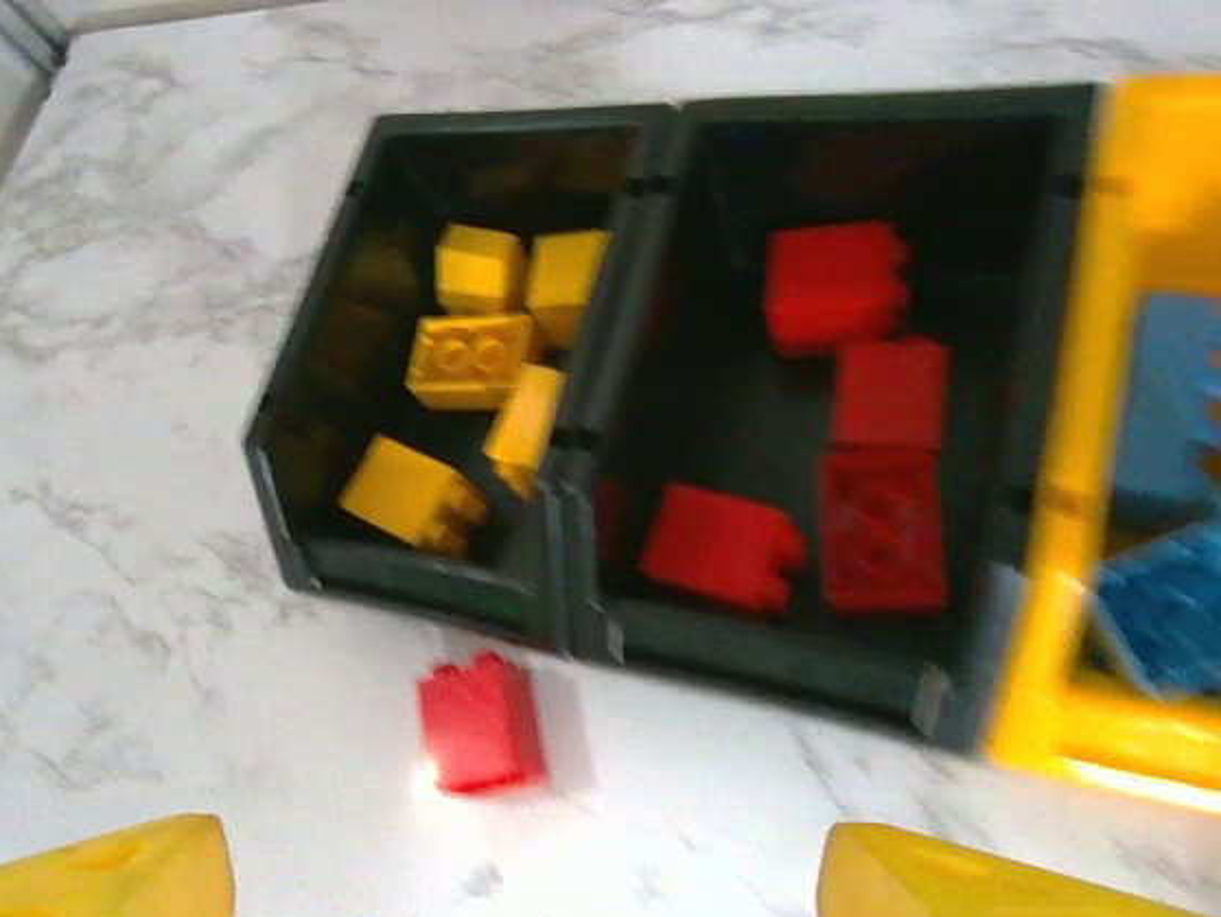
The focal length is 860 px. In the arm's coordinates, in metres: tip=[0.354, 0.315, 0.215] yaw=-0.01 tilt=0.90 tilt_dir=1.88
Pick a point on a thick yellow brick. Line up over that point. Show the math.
Thick yellow brick: at (480, 263)
Going straight down, the gripper lands at: (759, 891)
Offset right in the image ≈ -0.082 m
Offset up in the image ≈ 0.233 m
Image right, in the arm's axes = (cos(yaw), sin(yaw)) = (cos(-0.01), sin(-0.01)) = (1.000, -0.010)
Image up, in the arm's axes = (-sin(yaw), cos(yaw)) = (0.010, 1.000)
Move = offset right × image right + offset up × image up = -0.082 × (1.000, -0.010) + 0.233 × (0.010, 1.000) = (-0.080, 0.234) m
Target = tip + move = (0.354, 0.315) + (-0.080, 0.234) = (0.274, 0.549) m
Length of the move = √((-0.080)² + 0.234²) = 0.247 m
Lined up to begin with (within 0.02 m)? 0.247 ≥ 0.02, so no
